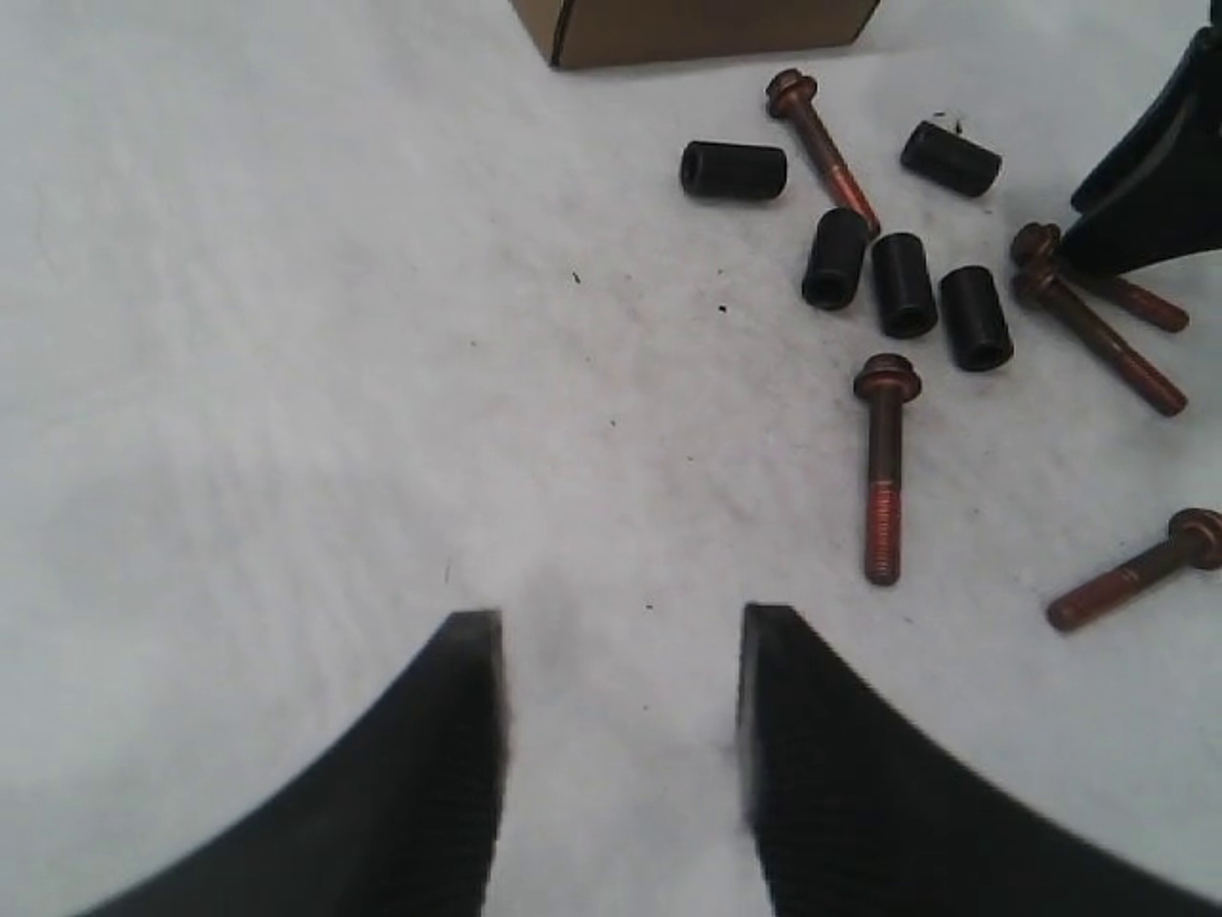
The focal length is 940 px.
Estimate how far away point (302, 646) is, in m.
0.208
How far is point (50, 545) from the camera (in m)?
0.204
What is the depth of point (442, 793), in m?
0.087
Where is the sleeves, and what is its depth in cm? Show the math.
Location: (902, 283)
Opposite edges: (894, 233), (912, 336)
Apparent size = sqrt((912 - 894)**2 + (336 - 233)**2) = 105 px
Physical size ~ 3.7 cm
Distance = focal length * physical size / apparent size = 940 * 3.7 / 105 = 33.1 cm
